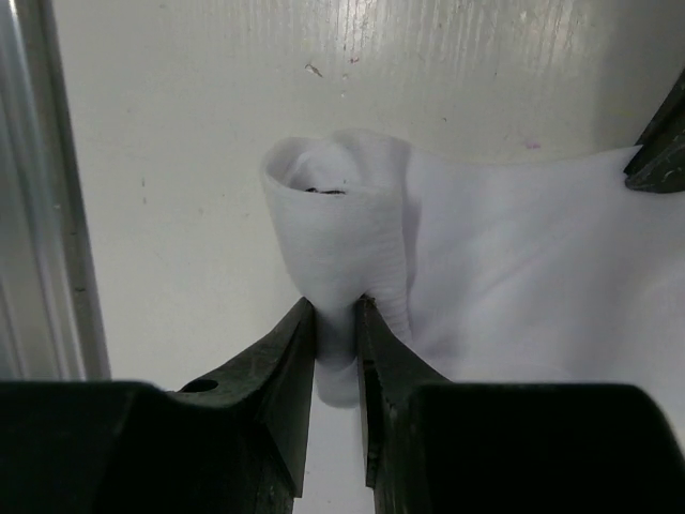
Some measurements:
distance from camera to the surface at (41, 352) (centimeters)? Roughly 22.6 centimeters.
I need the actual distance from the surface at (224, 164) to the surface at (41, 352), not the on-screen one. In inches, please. About 6.3 inches apart.
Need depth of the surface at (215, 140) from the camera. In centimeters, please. It's 16.3 centimeters away.
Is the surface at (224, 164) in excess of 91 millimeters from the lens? yes
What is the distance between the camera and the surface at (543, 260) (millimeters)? Looks like 146 millimeters.
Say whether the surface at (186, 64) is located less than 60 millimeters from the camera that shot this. no
